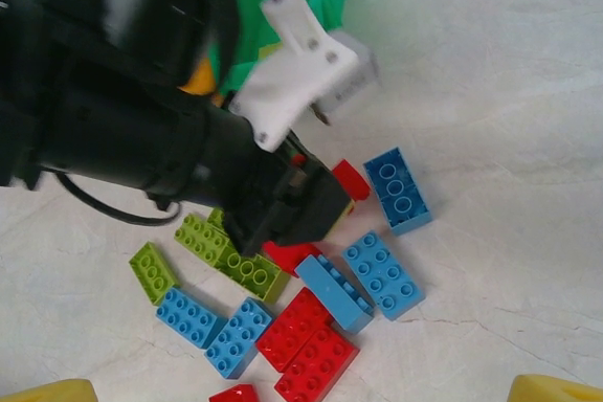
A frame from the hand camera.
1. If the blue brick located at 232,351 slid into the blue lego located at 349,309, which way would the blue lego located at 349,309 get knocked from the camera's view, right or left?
Right.
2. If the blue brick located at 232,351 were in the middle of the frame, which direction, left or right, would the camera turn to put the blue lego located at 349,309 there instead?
Right.
